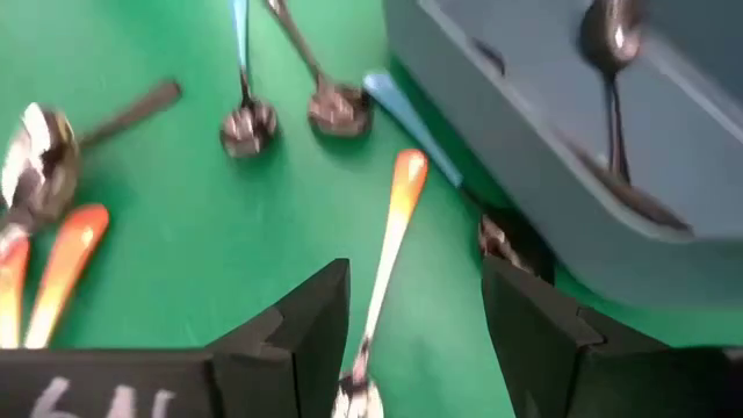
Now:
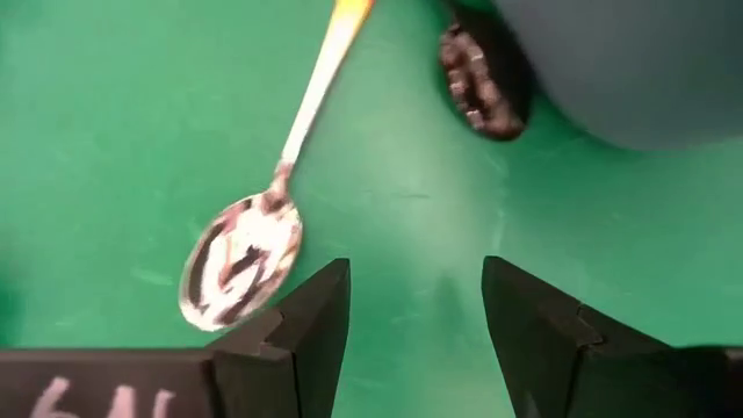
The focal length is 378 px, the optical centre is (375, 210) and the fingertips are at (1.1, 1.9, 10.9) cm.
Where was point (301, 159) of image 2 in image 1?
[376, 335]
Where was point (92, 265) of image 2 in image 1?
out of view
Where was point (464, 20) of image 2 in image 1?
[492, 216]
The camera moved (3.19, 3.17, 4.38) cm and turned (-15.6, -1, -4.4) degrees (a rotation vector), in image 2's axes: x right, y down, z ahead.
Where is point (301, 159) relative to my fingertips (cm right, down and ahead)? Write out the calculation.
In image 1: (376, 335)
Lens distortion: small
Corrected for the turn = (376, 335) rotated by (15.6, 1, 4.4) degrees = (377, 228)
Parallax in x = 377 - 301 = 76 px
Pixels from centre = 377 - 375 = 2 px
Depth = (focal length × move right - pixels from centre × move ahead) / parallax = (378 × 3.19 - 2 × 4.38) / 76 = (1205.82 - 8.76) / 76 = 1197.06 / 76 = 15.8 cm
Right of the camera = (x - centre x) × depth / focal length = (301 - 375) × 15.8 / 378 = -3.1 cm
Down from the camera = (y - centre y) × depth / focal length = (159 - 210) × 15.8 / 378 = -2.1 cm
Offset = (right, down, depth) - fingertips = (-3.1, -2.1, 15.8) - (1.1, 1.9, 10.9) = (-4.2, -4.0, 4.9) cm
Between the fingers? no
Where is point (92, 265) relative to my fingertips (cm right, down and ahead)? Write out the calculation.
In image 1: out of view, so can't triangulate
Estimated depth ≈ 15.0 cm
Right of the camera ≈ -11.4 cm
Down from the camera ≈ 2.2 cm
Offset = (right, down, depth) - fingertips = (-11.4, 2.2, 15.0) - (1.1, 1.9, 10.9) = (-12.5, 0.3, 4.1) cm
Between the fingers? no
